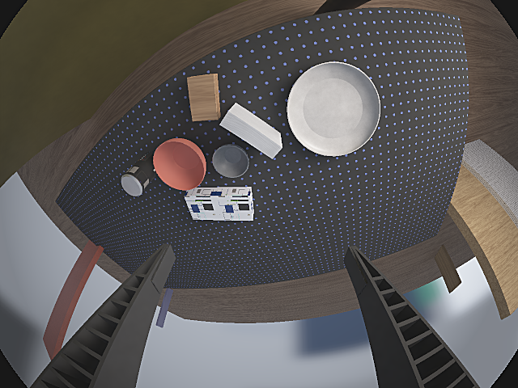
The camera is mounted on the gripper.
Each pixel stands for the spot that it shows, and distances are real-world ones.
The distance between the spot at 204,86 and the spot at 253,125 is 5.3 inches.
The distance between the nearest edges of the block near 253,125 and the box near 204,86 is 0.7 inches.
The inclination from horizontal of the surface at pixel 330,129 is 0°.
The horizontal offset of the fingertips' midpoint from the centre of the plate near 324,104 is 5.8 inches.
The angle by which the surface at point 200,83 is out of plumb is 90°.
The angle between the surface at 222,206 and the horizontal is 0°.
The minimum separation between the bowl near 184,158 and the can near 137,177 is 0.3 inches.
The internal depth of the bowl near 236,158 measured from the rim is 1.3 inches.
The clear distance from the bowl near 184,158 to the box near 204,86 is 1.8 inches.
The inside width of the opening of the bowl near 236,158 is 3.2 inches.
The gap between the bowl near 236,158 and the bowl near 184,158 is 0.6 inches.
